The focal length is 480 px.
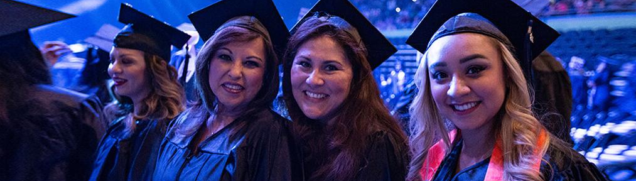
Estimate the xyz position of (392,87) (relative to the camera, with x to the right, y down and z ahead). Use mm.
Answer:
(1377, -64, 9008)

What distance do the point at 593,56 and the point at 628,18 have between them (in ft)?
2.28

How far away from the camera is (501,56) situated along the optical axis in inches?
58.7

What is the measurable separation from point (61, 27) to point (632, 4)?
7.39 m

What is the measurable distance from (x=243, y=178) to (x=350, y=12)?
2.76 ft

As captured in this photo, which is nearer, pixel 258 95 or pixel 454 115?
pixel 454 115

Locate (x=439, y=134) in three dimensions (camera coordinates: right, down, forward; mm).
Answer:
(438, 159, 1744)

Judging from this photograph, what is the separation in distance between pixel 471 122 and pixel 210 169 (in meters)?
1.01

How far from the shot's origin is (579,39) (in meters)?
6.84

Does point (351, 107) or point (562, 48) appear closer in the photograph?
point (351, 107)

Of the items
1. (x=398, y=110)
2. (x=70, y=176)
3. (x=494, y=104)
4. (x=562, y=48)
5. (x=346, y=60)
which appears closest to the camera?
(x=494, y=104)

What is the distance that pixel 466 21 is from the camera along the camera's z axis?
5.11 ft

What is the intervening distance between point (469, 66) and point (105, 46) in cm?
322

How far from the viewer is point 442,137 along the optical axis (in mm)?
1743

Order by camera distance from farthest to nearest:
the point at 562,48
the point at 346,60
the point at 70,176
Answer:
the point at 562,48
the point at 70,176
the point at 346,60

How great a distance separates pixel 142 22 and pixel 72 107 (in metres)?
0.74

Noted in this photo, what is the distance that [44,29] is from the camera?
21.5 ft

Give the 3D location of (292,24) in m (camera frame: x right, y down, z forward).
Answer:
(-0.50, -1.29, 9.48)

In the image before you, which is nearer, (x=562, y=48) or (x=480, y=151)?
(x=480, y=151)

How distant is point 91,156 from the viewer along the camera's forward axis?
2.63 metres

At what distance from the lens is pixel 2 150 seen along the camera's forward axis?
7.17ft

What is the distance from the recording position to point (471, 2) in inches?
64.9

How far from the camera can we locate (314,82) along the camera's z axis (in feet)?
6.31
